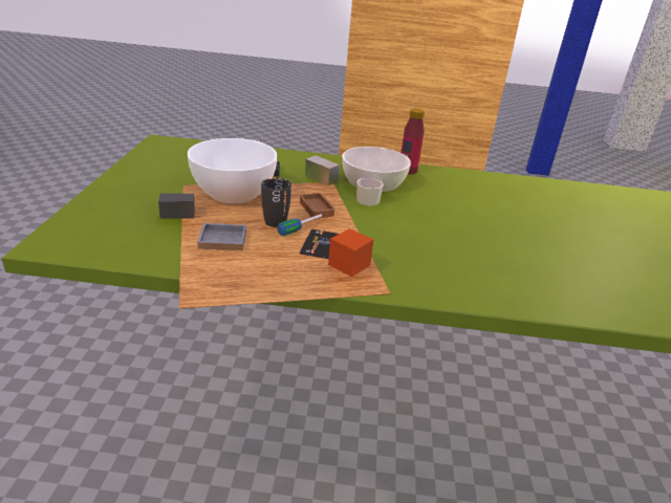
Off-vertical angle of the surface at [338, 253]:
0°
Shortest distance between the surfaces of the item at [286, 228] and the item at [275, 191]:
1.0 cm
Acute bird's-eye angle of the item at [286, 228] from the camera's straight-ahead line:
43°
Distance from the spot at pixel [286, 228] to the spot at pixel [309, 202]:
13.3 cm
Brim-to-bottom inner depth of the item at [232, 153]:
7.8 cm
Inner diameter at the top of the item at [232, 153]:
15.5 cm
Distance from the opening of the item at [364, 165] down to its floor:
4.3 cm
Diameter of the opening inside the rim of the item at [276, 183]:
4.4 cm
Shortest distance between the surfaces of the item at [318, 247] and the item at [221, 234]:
8.9 cm
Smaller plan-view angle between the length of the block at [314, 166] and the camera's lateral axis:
40°
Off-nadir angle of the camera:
59°
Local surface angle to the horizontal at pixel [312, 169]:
89°
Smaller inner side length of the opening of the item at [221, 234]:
5.5 cm
